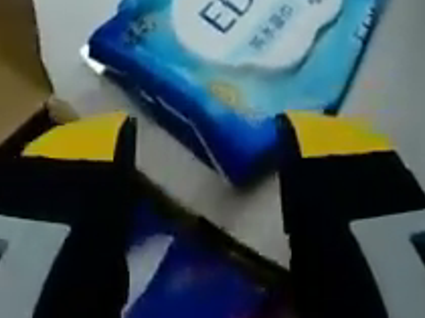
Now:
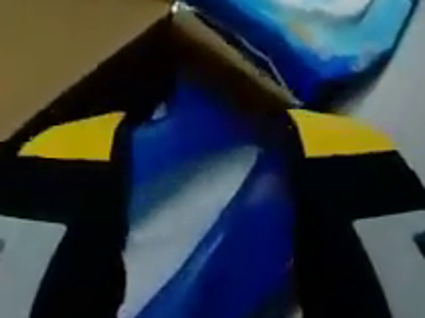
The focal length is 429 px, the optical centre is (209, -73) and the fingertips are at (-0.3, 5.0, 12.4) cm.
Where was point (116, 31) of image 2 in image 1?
[9, 112]
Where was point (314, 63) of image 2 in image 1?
[241, 132]
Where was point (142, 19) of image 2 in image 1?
[27, 105]
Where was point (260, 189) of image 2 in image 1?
[176, 279]
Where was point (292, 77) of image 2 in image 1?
[217, 149]
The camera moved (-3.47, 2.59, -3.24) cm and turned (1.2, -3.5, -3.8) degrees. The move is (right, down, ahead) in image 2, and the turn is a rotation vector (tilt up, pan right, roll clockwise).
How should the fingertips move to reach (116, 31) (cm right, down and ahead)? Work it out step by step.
Match in image 1: (9, 112)
Lens distortion: too large to triangulate
Estimated depth ≈ 15.9 cm
Right of the camera ≈ -3.6 cm
Down from the camera ≈ 4.0 cm
From the fingertips = (right, down, depth) - fingertips = (-3.6, 4.0, 15.9) - (-0.3, 5.0, 12.4) = (-3.3, -1.0, 3.5) cm
Would closing now pinch that exact spot? no
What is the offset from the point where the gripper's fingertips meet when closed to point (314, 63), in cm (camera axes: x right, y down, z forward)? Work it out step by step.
Match in image 1: (241, 132)
Lens distortion: too large to triangulate
Estimated depth ≈ 20.2 cm
Right of the camera ≈ 5.2 cm
Down from the camera ≈ 6.8 cm
From the fingertips = (right, down, depth) - fingertips = (5.2, 6.8, 20.2) - (-0.3, 5.0, 12.4) = (5.5, 1.8, 7.8) cm
Would closing now pinch that exact spot? no
